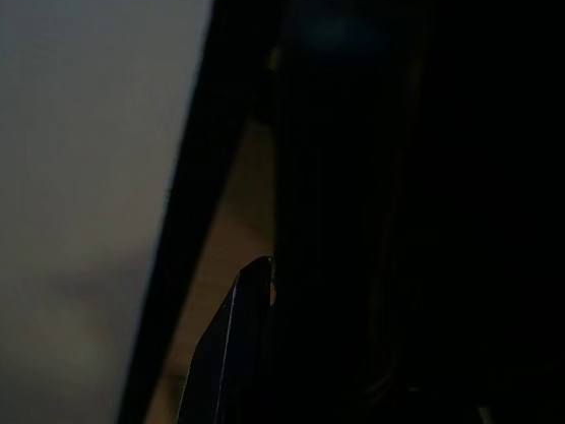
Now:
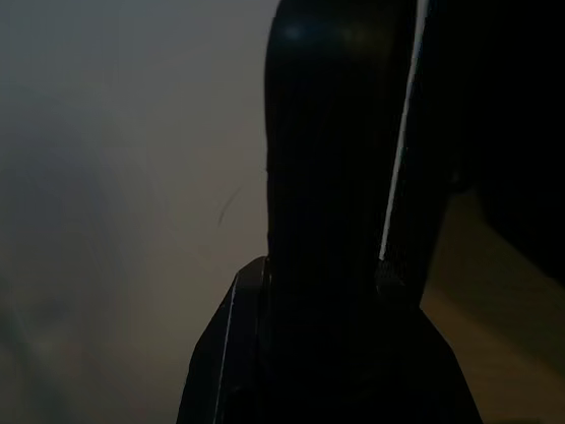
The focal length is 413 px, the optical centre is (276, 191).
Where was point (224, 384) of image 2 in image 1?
on the gripper
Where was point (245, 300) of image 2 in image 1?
on the gripper
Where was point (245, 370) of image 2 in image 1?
on the gripper
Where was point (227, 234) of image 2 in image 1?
[3, 119]
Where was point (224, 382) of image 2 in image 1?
on the gripper
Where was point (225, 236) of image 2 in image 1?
[0, 121]
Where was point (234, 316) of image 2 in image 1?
on the gripper
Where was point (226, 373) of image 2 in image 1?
on the gripper
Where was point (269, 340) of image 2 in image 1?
on the gripper
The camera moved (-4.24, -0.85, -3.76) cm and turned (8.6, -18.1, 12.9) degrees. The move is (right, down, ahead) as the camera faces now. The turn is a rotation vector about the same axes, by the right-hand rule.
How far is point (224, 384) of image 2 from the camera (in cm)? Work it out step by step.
Same point in image 1: it moves with the camera, so can't triangulate
Depth ≈ 6.2 cm
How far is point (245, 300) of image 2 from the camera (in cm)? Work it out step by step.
Same point in image 1: it moves with the camera, so can't triangulate
Depth ≈ 7.6 cm
